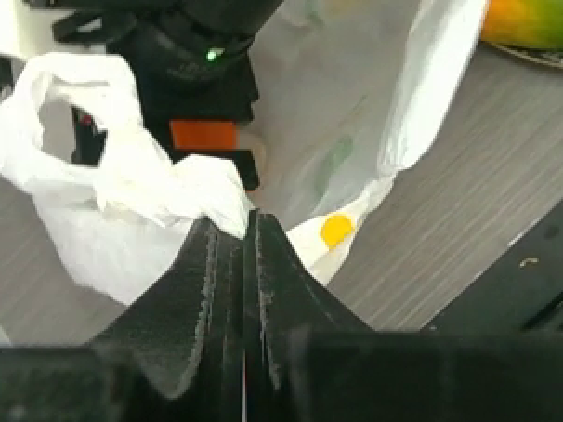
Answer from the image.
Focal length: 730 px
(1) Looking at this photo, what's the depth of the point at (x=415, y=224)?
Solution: 44.5 centimeters
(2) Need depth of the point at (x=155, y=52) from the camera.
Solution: 30.3 centimeters
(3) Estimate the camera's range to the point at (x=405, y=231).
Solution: 44.7 centimeters
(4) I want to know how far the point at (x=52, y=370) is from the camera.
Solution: 3.5 centimeters
